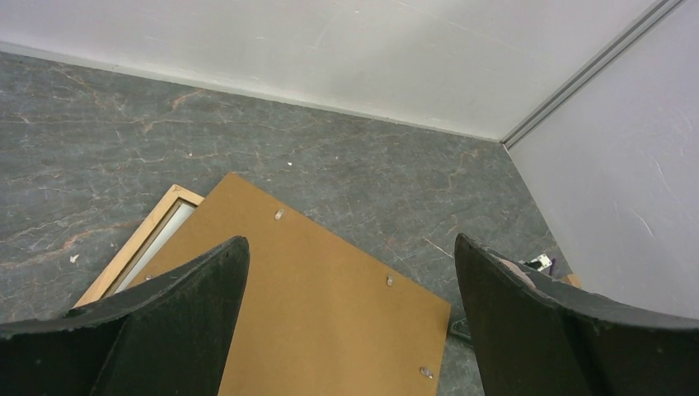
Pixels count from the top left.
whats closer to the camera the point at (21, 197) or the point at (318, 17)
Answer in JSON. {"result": "point at (21, 197)"}
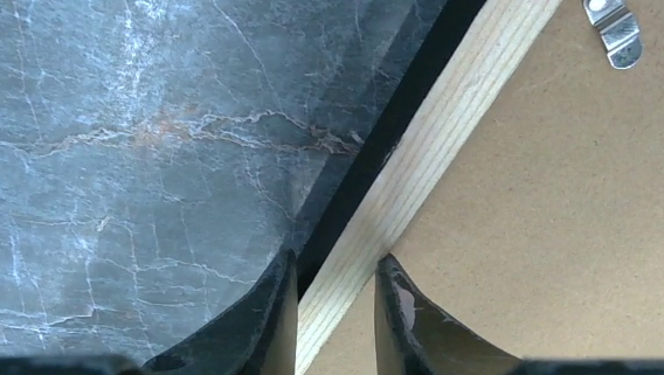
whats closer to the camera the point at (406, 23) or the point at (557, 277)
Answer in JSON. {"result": "point at (406, 23)"}
